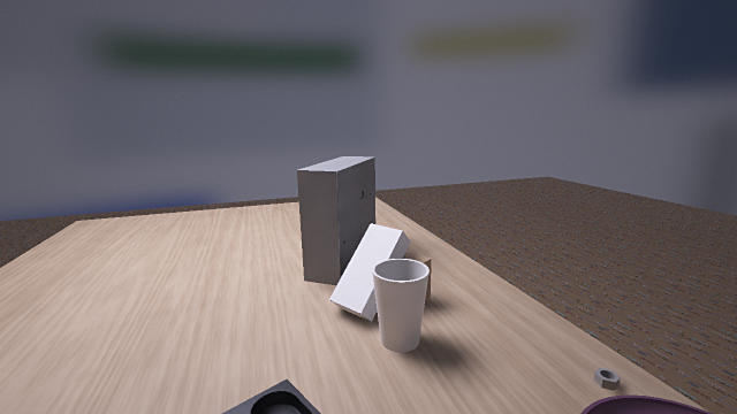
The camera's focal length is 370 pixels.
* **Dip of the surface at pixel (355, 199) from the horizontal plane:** 87°
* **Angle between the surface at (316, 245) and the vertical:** 0°
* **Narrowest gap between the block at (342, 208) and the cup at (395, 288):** 0.137 m
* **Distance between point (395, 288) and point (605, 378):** 0.225 m
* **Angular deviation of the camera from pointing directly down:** 76°
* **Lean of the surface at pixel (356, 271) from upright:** 46°
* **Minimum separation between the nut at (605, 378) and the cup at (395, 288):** 0.182 m
